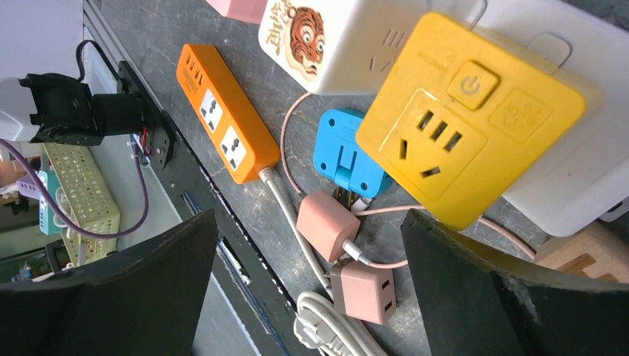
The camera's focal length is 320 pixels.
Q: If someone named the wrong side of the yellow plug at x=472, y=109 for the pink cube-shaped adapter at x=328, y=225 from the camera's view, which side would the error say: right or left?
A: right
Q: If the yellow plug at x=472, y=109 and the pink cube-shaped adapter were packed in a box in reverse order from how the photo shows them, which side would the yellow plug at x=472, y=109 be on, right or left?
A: left
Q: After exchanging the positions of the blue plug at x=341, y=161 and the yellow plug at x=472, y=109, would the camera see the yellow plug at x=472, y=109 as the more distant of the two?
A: yes
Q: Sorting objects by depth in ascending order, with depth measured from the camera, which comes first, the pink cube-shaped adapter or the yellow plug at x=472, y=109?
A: the yellow plug
